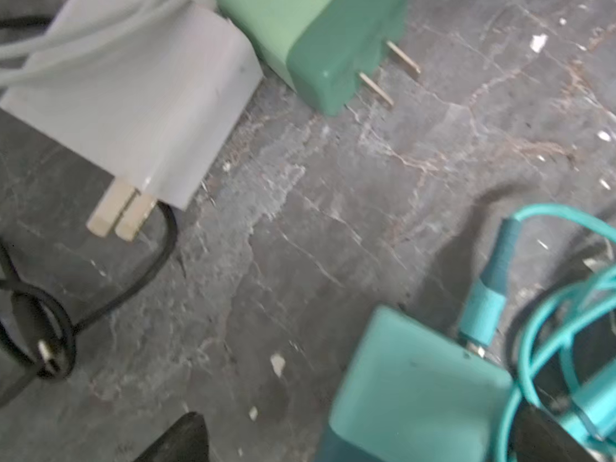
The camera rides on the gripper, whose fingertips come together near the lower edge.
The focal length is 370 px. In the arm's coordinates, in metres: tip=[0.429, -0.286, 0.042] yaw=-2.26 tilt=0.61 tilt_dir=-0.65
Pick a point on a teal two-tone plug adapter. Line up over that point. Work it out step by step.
Teal two-tone plug adapter: at (406, 423)
Spot straight below the gripper: (361, 432)
Gap right in the image ≈ 0.012 m
Gap up in the image ≈ 0.002 m
Image right, in the arm's axes = (cos(yaw), sin(yaw)) = (cos(-2.26), sin(-2.26)) = (-0.636, -0.772)
Image up, in the arm's axes = (-sin(yaw), cos(yaw)) = (0.772, -0.636)
Move = gap right × image right + gap up × image up = 0.012 × (-0.636, -0.772) + 0.002 × (0.772, -0.636) = (-0.006, -0.011) m
New position = tip + move = (0.429, -0.286) + (-0.006, -0.011) = (0.423, -0.297) m
Distance to move = √((-0.006)² + (-0.011)²) = 0.013 m
Lined up before moving (within 0.02 m)? 0.013 < 0.02, so yes
